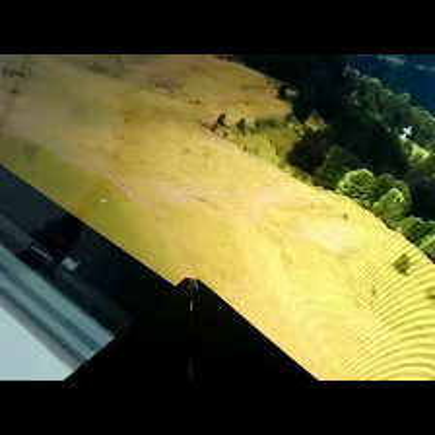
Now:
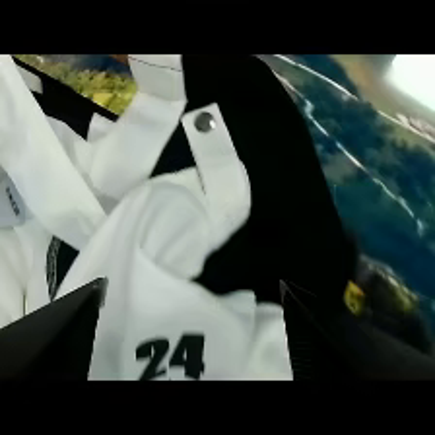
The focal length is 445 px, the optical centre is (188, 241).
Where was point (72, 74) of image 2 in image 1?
out of view
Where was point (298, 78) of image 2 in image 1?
out of view
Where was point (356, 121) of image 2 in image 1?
out of view
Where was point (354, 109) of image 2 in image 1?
out of view
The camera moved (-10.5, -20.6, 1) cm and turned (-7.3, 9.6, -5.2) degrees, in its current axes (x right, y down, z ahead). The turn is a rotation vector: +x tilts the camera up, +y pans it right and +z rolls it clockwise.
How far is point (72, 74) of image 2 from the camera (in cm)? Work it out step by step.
Match in image 1: out of view, so can't triangulate
Depth ≈ 38.0 cm
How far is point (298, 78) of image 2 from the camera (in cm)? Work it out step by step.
Match in image 1: out of view, so can't triangulate
Depth ≈ 34.2 cm
